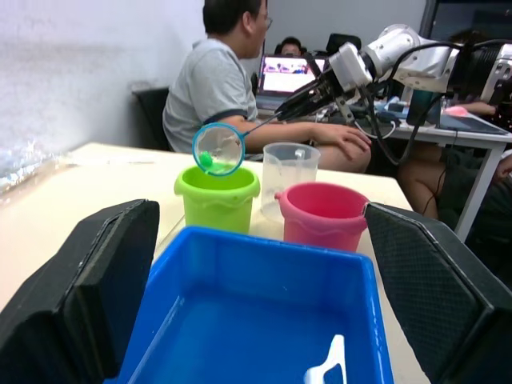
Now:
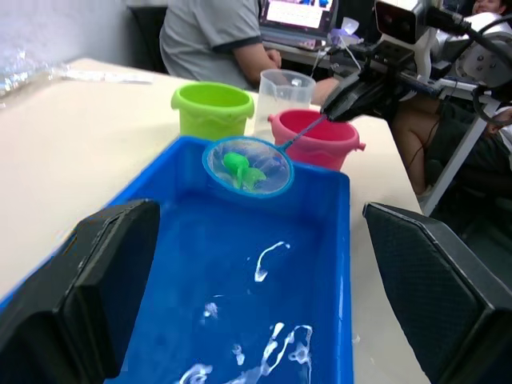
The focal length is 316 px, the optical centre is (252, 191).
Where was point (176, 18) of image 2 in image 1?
[176, 99]
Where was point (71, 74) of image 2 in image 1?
[77, 161]
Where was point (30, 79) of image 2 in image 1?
[36, 171]
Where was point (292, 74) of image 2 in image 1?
[295, 145]
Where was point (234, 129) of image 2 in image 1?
[240, 210]
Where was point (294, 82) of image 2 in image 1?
[297, 152]
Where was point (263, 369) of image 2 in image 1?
out of view
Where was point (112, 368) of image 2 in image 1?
on the gripper
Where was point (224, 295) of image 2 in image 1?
out of view
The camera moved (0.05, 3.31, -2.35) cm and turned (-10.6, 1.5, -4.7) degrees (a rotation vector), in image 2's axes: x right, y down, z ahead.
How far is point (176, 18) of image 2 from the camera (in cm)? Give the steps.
Same point in image 1: (176, 99)
Lens distortion: small
Corrected for the turn = (176, 99) rotated by (10.6, -1.5, 4.7) degrees = (172, 23)
Disparity in y = 23 − 18 = 5 px, too small to triangulate
Depth ≈ 99.3 cm
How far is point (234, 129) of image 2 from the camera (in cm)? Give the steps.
Same point in image 1: (240, 210)
Lens distortion: small
Corrected for the turn = (240, 210) rotated by (10.6, -1.5, 4.7) degrees = (232, 150)
Disparity in y = 150 − 129 = 21 px
Pixels from centre = 150 − 191 = -41 px
Depth = (focal length × move down − pixels from centre × move ahead) ÷ disparity = (316 × 3.31 − (-41) × (-2.35)) ÷ 21 = (1045.96 − 96.35) ÷ 21 = 949.61 ÷ 21 = 45.2 cm
